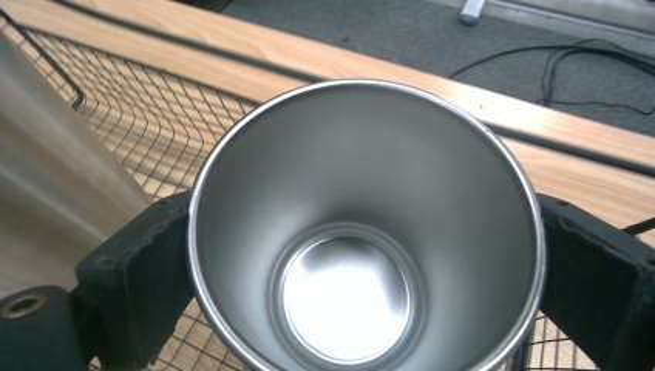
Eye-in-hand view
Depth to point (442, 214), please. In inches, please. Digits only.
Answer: 4.0
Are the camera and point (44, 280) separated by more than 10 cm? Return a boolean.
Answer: true
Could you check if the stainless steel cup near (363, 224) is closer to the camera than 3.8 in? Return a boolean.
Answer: false
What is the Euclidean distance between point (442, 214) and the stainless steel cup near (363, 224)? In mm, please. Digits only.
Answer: 30
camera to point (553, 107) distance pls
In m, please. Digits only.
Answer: 1.120
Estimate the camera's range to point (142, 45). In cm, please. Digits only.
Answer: 32.4
